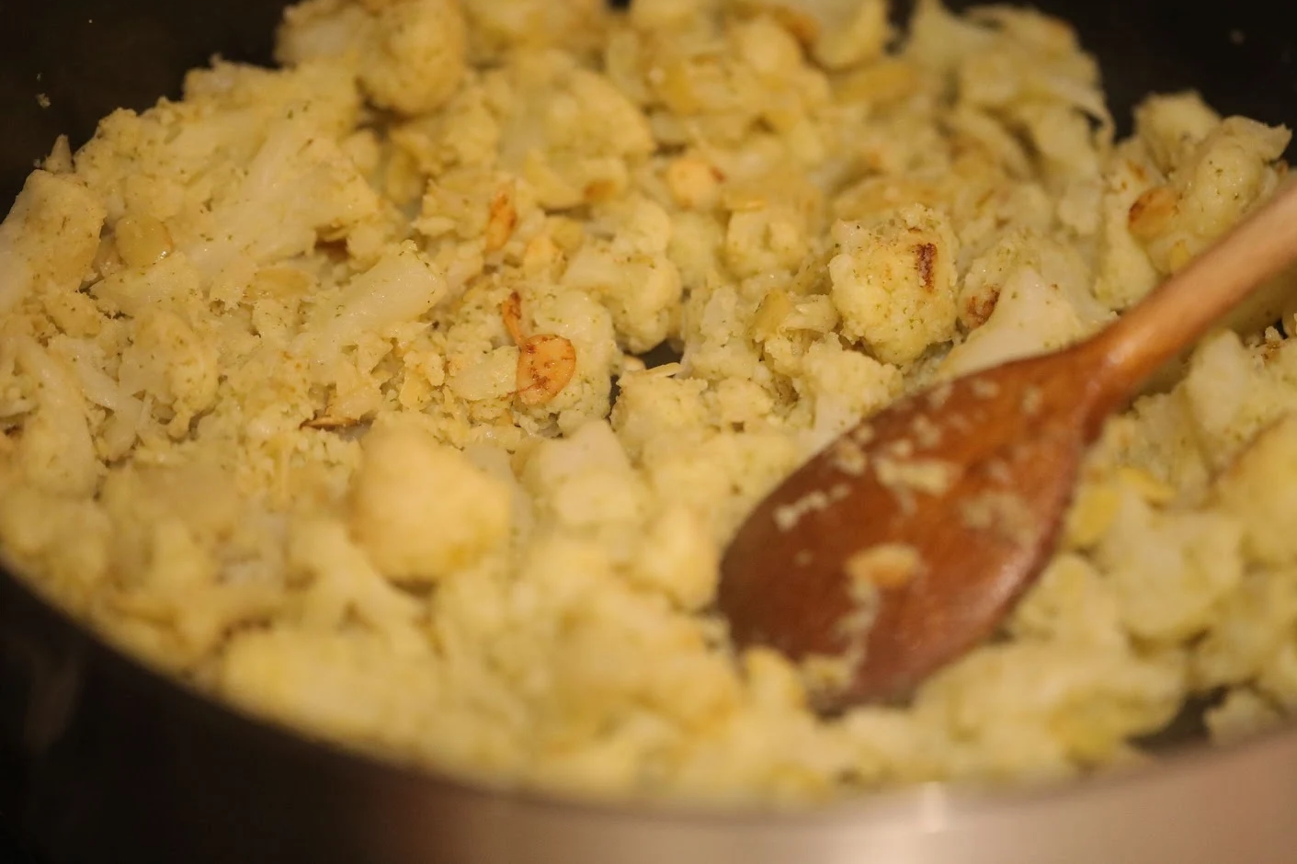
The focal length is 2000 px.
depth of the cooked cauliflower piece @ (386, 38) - 485 mm
